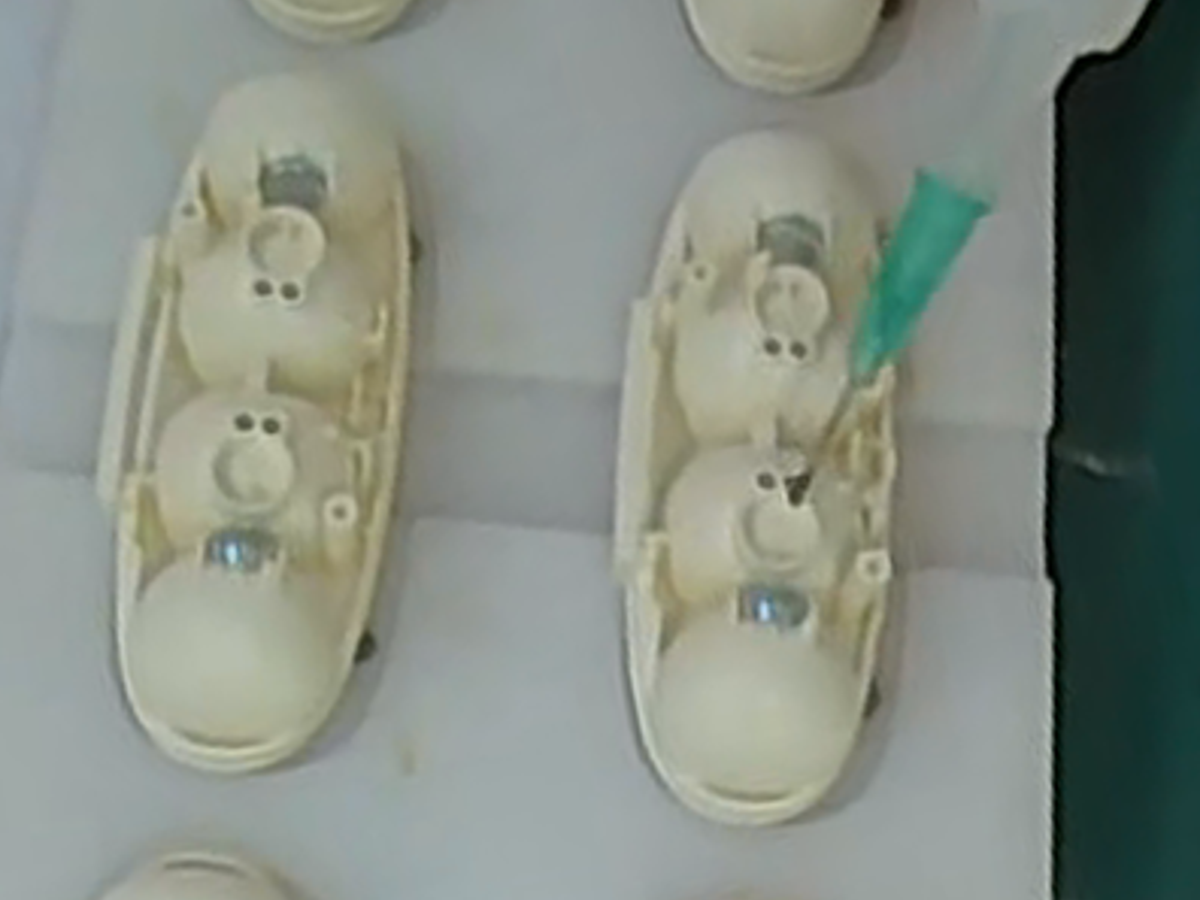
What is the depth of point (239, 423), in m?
0.204
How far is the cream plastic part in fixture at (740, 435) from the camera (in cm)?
21.3
